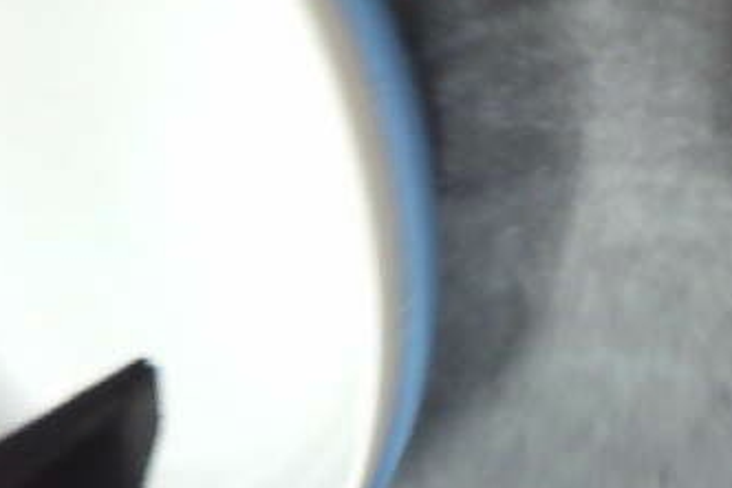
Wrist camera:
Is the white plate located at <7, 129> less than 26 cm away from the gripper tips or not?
Yep.
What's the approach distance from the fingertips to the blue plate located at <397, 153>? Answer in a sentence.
Only counting the approach direction, the blue plate located at <397, 153> is forward of the fingertip plane by 3.7 cm.
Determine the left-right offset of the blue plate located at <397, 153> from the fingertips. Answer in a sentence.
The lateral move that lines the hand up with the blue plate located at <397, 153> is 1.1 cm to the left.
